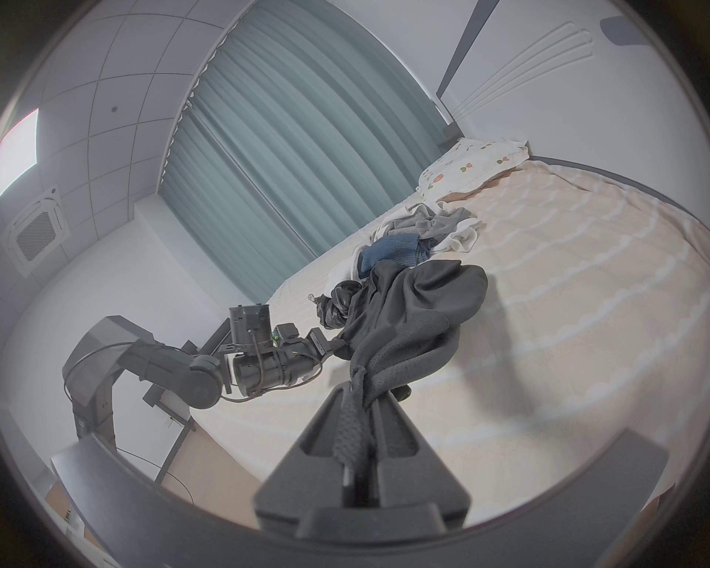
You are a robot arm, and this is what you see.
depth at the spot at pixel column 500, row 144 = 19 inches
the spot at pixel column 188, row 213 camera range = 85 inches
the spot at pixel column 264, row 327 z distance from camera = 10 inches
the spot at pixel column 336, row 283 depth (from camera) = 21 inches
viewer distance to the spot at pixel column 299, row 173 = 63 inches
camera-nearest of the spot at pixel column 484, row 290 and the spot at pixel column 185, row 336 = the spot at pixel column 484, row 290
measured distance the spot at pixel column 188, row 213 to the spot at pixel column 264, row 327 = 126 inches
